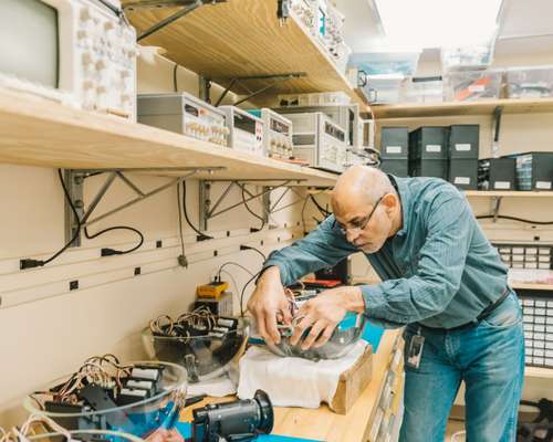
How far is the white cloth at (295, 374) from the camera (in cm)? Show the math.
Endpoints: (239, 361), (363, 355)
Real span ≈ 33.2 cm
Apparent span = √((363 - 239)² + (361 - 355)²) = 124 px
Focal length ≈ 480 px
Depth = focal length × real span / apparent span = 480 × 33.2 / 124 = 128.5 cm
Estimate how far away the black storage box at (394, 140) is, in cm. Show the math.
Endpoints: (394, 126), (394, 158)
Real span ≈ 20.2 cm
Apparent span = 158 - 126 = 32 px
Depth = focal length × real span / apparent span = 480 × 20.2 / 32 = 303.0 cm
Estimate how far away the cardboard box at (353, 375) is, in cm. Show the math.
Endpoints: (372, 352), (329, 409)
Real span ≈ 18.6 cm
Apparent span = √((372 - 329)² + (409 - 352)²) = 71 px
Depth = focal length × real span / apparent span = 480 × 18.6 / 71 = 125.7 cm
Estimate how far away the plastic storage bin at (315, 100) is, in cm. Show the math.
Endpoints: (277, 101), (351, 98)
Real span ≈ 34.2 cm
Apparent span = √((351 - 277)² + (101 - 98)²) = 74 px
Depth = focal length × real span / apparent span = 480 × 34.2 / 74 = 221.8 cm
